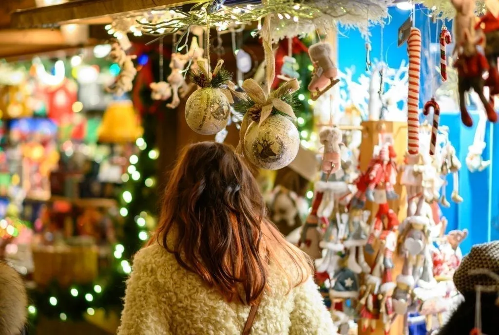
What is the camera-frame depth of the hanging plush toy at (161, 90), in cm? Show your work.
Opposite edges: (151, 90), (171, 91)
Real size across the line of sight ≈ 9.2 cm
Size in the image = √((171 − 151)² + (91 − 90)²) = 20 px
Focal length ≈ 630 px
Depth = focal length × real size / size in the image = 630 × 9.2 / 20 = 289.8 cm
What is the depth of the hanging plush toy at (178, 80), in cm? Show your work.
Opposite edges: (179, 52), (173, 108)
Real size across the line of sight ≈ 24.5 cm
Size in the image = √((179 − 173)² + (108 − 52)²) = 56 px
Depth = focal length × real size / size in the image = 630 × 24.5 / 56 = 275.6 cm
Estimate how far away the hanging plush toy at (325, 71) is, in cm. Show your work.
Opposite edges: (316, 43), (316, 99)
Real size across the line of sight ≈ 19.6 cm
Size in the image = 99 − 43 = 56 px
Depth = focal length × real size / size in the image = 630 × 19.6 / 56 = 220.5 cm
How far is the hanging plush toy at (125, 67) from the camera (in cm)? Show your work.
Opposite edges: (119, 42), (115, 94)
Real size across the line of sight ≈ 23.5 cm
Size in the image = √((119 − 115)² + (94 − 42)²) = 52 px
Depth = focal length × real size / size in the image = 630 × 23.5 / 52 = 284.7 cm
